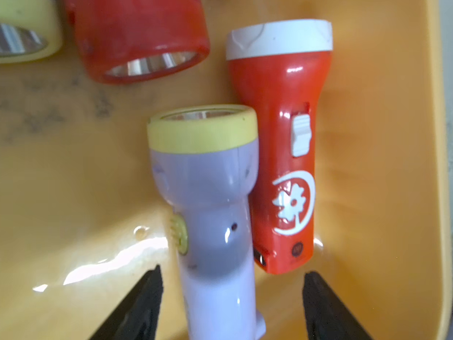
Please estimate how far the red flashlight located at 285,170 lies ahead of the gripper tips along its pointing axis.
A. 35 millimetres
B. 61 millimetres
A. 35 millimetres
The gripper needs to line up with the red-headed flashlight located at 131,10; what side-to-side move does that take?
A. right 31 millimetres
B. left 31 millimetres
B. left 31 millimetres
Give the distance from the end effector fingertips to the lilac flashlight located at 209,222.
A. 25 millimetres
B. 85 millimetres
C. 57 millimetres
D. 38 millimetres
A. 25 millimetres
Going 20 millimetres along the direction the fingers point: short of the yellow-orange tray located at 388,124 still?
A. Yes
B. No
A. Yes
Which vertical way does the arm shift, in its camera's picture, to aim straight at the red flashlight located at 285,170?
A. up
B. down
A. up
How do I reposition the tool tip sideways and up or down so it's aimed at the yellow-orange tray located at 388,124?
A. left 67 millimetres / down 48 millimetres
B. left 67 millimetres / up 48 millimetres
C. right 67 millimetres / down 48 millimetres
D. right 67 millimetres / up 48 millimetres
D. right 67 millimetres / up 48 millimetres
How far does the arm still need to advance before the fingertips are even with the red-headed flashlight located at 131,10?
A. 85 millimetres
B. 174 millimetres
C. 42 millimetres
D. 21 millimetres
D. 21 millimetres
